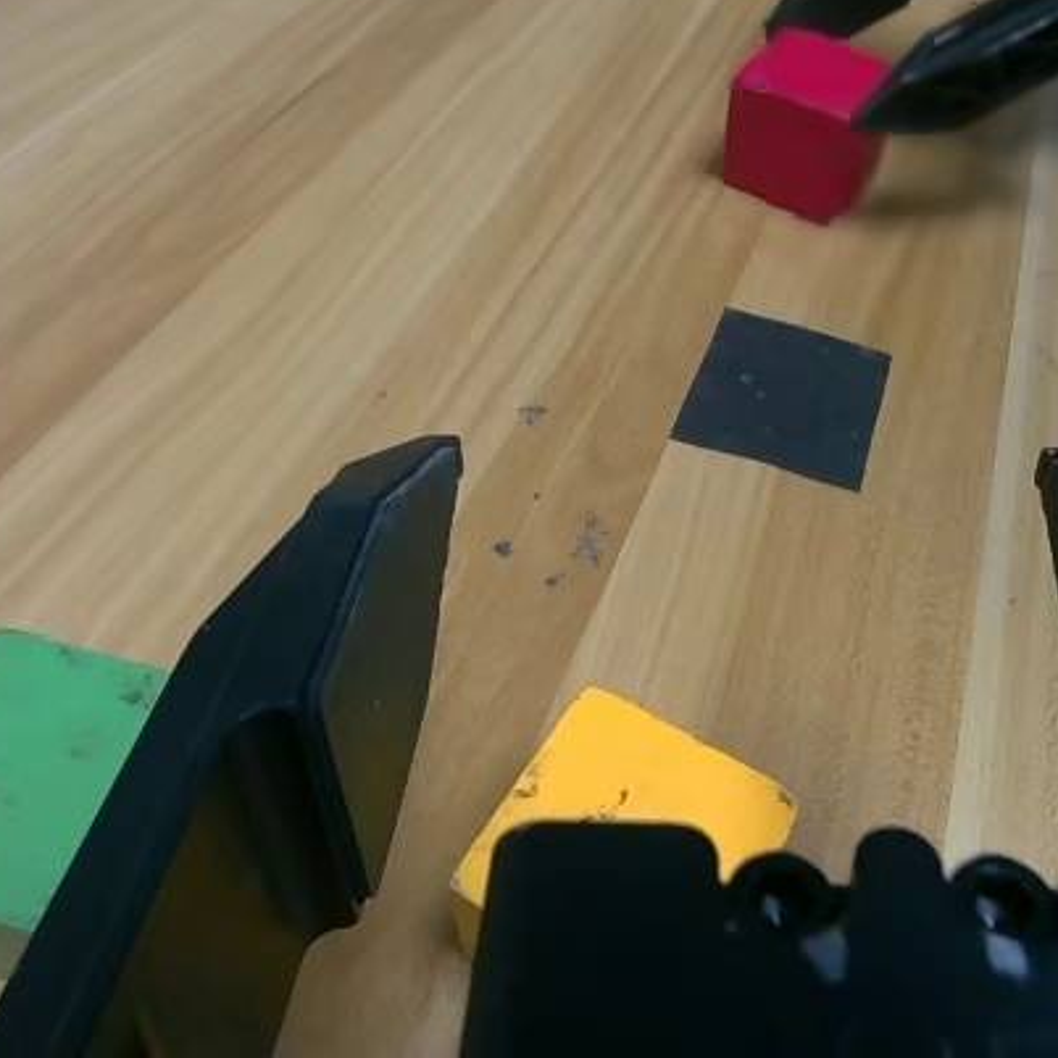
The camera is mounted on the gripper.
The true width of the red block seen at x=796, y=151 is 5 centimetres.
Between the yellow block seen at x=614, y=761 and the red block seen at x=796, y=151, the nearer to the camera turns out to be the yellow block.
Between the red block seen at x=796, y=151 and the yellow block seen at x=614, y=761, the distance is 22 centimetres.
